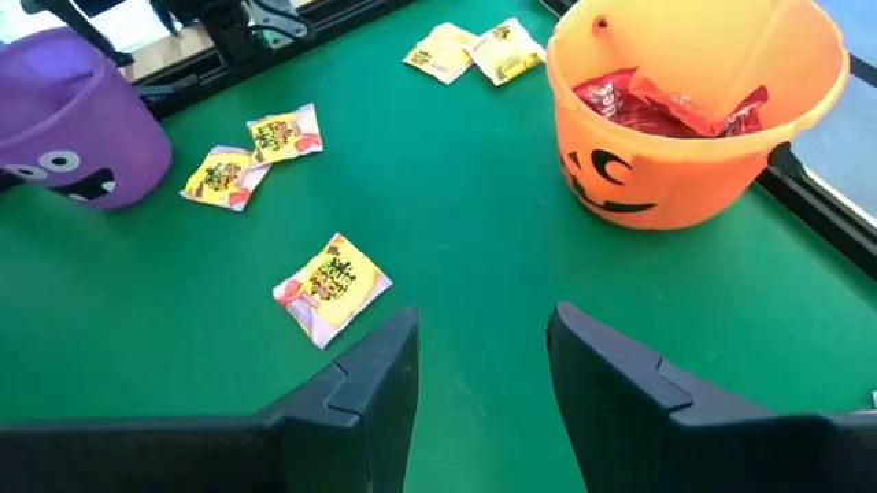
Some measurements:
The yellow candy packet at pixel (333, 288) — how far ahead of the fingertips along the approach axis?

10.2 inches

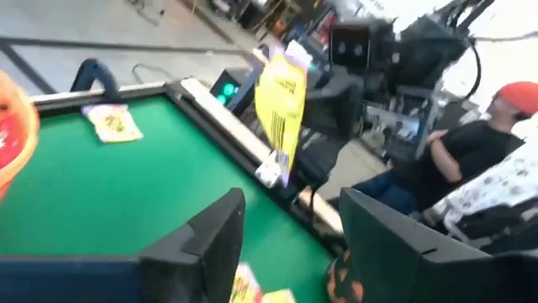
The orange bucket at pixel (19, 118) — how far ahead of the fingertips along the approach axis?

5.4 inches

